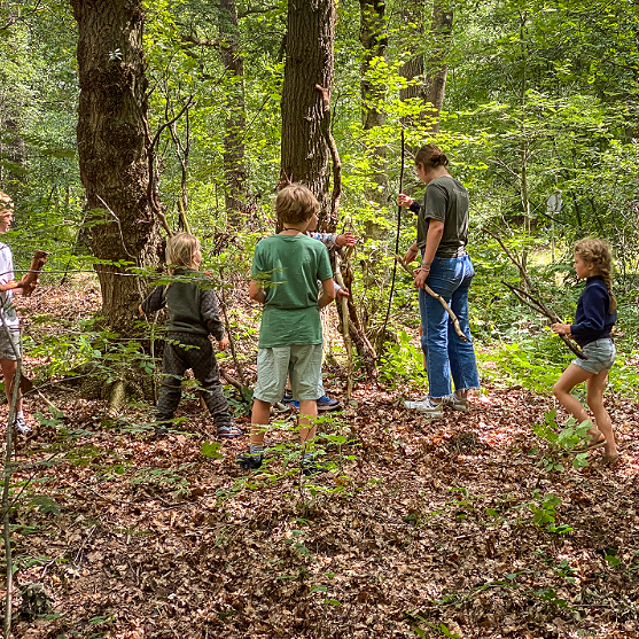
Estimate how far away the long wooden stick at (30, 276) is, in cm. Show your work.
Edges: (47, 253), (13, 291)
Actual size ≈ 34.4 cm
Size in the image = sqrt((47 - 13)^2 + (291 - 253)^2) = 51 px
Focal length ≈ 680 px
Depth = focal length * actual size / size in the image = 680 * 34.4 / 51 = 458.7 cm
